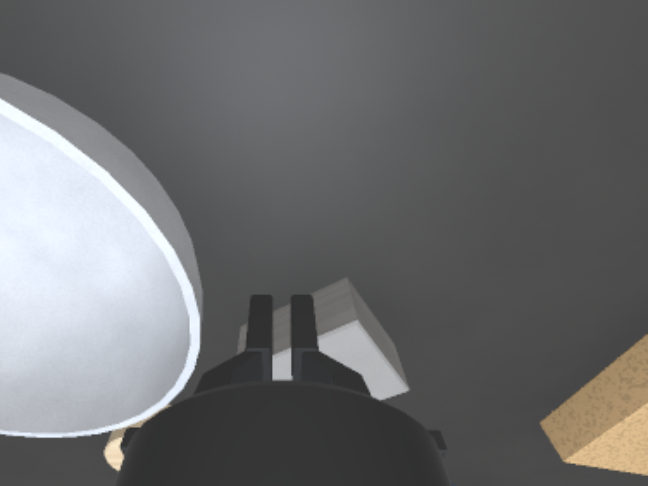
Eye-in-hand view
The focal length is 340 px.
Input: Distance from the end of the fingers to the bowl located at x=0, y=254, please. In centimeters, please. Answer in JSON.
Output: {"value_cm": 12.6}
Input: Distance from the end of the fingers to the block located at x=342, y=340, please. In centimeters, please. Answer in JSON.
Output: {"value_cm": 2.8}
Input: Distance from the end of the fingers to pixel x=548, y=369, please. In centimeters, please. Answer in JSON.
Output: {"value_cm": 16.8}
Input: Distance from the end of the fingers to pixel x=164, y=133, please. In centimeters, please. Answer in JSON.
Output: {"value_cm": 8.4}
